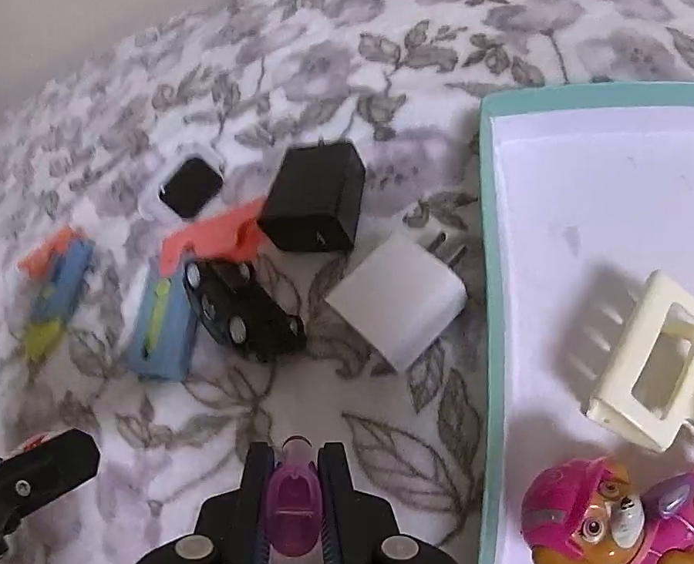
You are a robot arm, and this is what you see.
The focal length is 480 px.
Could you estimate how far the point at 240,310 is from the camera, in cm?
20.2 cm
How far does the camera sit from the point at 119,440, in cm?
22.9 cm
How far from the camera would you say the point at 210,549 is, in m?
0.070 m
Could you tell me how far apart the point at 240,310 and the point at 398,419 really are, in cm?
8.2 cm
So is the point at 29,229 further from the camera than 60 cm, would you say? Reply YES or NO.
NO
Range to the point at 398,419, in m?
0.184 m
